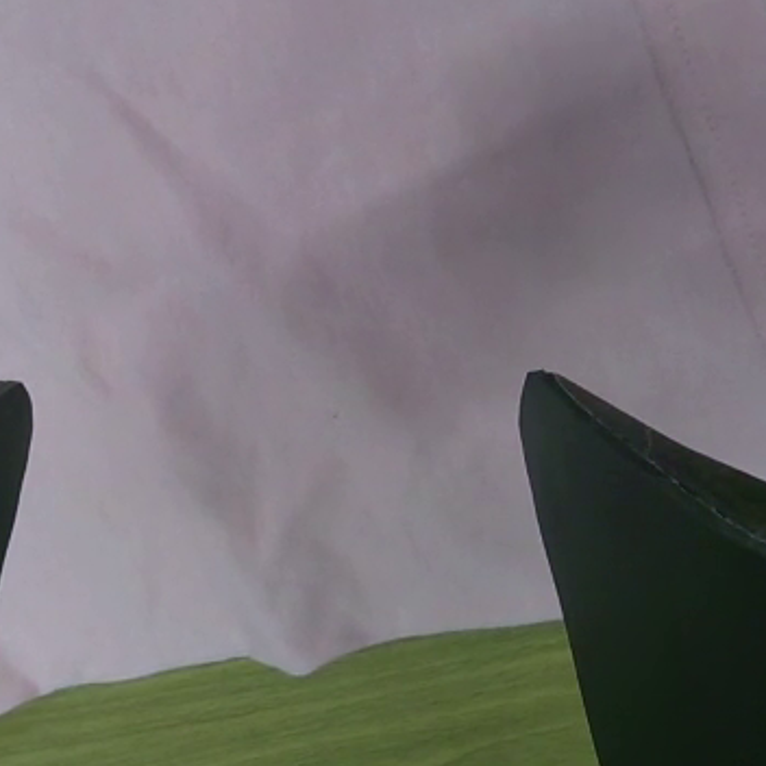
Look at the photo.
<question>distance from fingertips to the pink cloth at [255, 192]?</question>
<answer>80 millimeters</answer>
